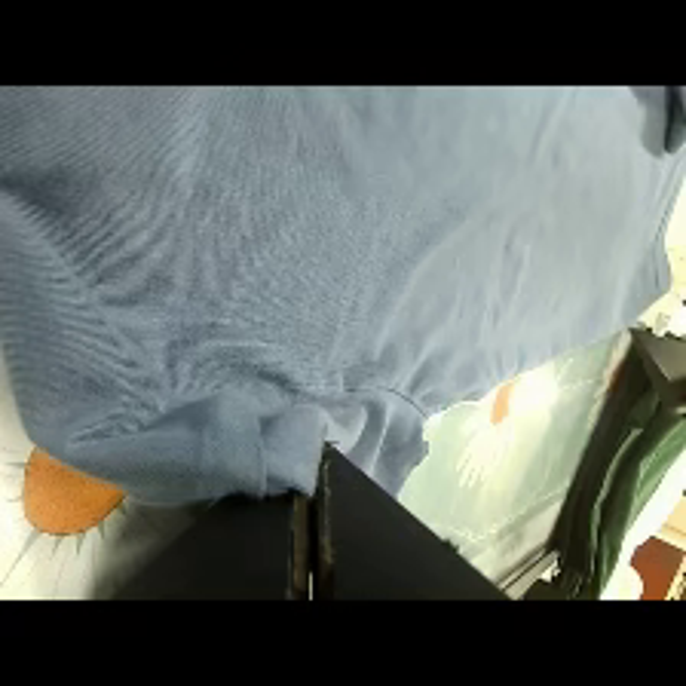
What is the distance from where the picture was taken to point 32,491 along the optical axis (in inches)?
6.87

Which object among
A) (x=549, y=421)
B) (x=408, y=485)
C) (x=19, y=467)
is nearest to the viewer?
(x=19, y=467)

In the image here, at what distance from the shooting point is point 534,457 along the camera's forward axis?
0.553m

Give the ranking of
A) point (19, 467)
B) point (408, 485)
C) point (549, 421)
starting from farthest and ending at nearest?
point (549, 421)
point (408, 485)
point (19, 467)

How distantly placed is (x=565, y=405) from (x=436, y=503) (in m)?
0.206

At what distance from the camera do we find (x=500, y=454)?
18.84 inches

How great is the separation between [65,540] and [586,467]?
625 millimetres

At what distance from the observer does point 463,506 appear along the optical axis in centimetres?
45.6

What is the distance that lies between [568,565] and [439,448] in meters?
0.438

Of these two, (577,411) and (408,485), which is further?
(577,411)

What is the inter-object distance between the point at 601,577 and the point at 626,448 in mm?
133

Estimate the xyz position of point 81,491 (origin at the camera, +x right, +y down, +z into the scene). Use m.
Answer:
(-0.061, 0.035, 0.187)

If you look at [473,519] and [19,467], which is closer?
[19,467]

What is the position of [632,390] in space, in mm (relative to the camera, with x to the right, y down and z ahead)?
(301, 34, 709)

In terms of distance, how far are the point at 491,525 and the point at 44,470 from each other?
406mm

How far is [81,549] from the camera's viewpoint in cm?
19.5

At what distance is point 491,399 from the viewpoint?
0.423 m

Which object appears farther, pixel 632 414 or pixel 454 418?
pixel 632 414

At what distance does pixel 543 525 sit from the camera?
666 mm

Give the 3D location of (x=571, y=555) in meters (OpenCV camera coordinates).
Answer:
(0.253, 0.203, 0.741)

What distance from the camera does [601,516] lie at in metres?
0.729

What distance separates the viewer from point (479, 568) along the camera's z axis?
539 millimetres
